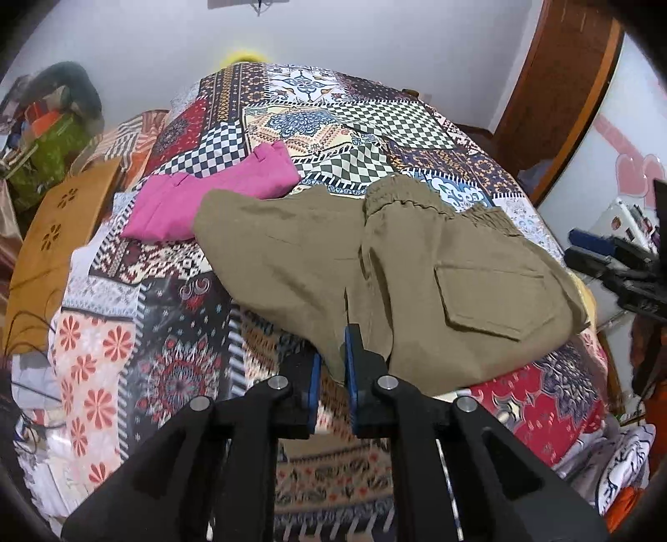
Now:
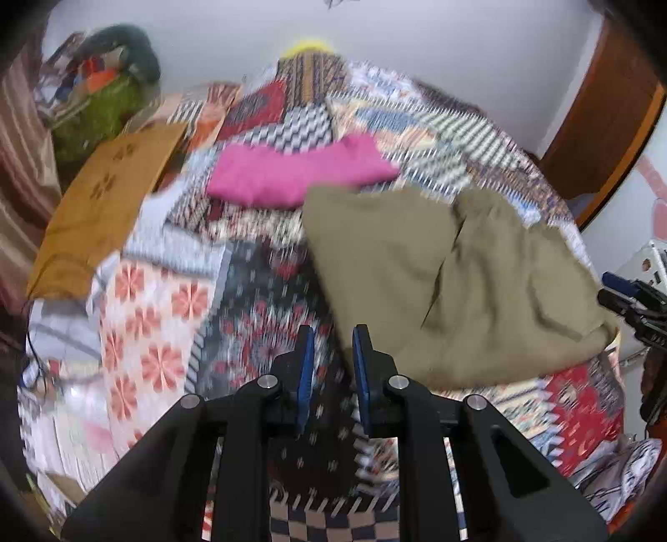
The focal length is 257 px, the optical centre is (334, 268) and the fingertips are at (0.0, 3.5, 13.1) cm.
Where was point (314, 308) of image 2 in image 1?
[212, 341]
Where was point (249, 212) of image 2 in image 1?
[164, 248]
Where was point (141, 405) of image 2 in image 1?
[90, 442]
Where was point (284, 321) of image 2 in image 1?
[190, 356]
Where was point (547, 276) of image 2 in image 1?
[460, 270]
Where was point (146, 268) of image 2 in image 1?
[80, 317]
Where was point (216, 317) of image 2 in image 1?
[135, 358]
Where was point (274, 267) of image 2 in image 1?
[184, 299]
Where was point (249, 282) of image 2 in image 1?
[162, 320]
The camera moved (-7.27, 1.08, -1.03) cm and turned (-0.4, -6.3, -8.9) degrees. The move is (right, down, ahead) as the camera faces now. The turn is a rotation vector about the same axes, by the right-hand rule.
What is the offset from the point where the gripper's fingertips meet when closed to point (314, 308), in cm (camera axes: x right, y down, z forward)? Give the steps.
Same point in image 1: (212, 341)
Lens distortion: too large to triangulate
Depth by eye ~ 21.8 cm
Right of the camera = (x - centre x) * depth / focal length = (314 - 334) * 21.8 / 257 = -1.7 cm
Down from the camera = (y - centre y) * depth / focal length = (308 - 268) * 21.8 / 257 = 3.4 cm
From the fingertips = (right, down, depth) - fingertips = (-1.7, 3.4, 21.8) - (0.0, 3.5, 13.1) = (-1.7, -0.1, 8.7) cm
Between the fingers? no
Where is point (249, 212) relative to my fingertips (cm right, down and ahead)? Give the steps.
Same point in image 1: (164, 248)
Lens distortion: too large to triangulate
Depth by eye ~ 31.4 cm
Right of the camera ~ -11.0 cm
Down from the camera ~ -7.2 cm
From the fingertips = (right, down, depth) - fingertips = (-11.0, -7.2, 31.4) - (0.0, 3.5, 13.1) = (-11.0, -10.7, 18.3) cm
Between the fingers? no
